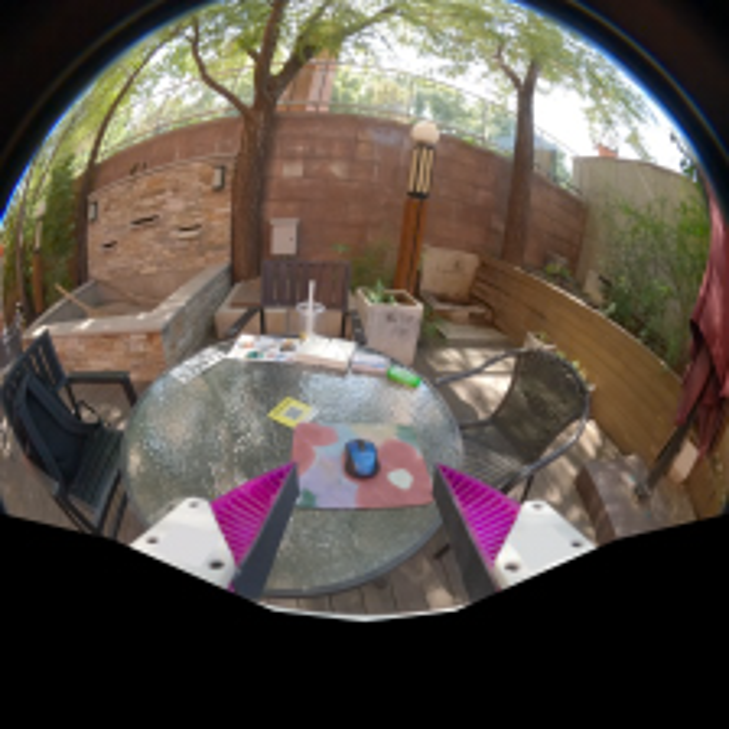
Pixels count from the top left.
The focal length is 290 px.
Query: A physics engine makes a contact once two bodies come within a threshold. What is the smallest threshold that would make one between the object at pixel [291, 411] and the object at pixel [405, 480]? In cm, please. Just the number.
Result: 1.8
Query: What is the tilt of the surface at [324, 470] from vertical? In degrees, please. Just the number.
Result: 89
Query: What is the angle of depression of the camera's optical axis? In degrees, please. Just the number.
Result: 31
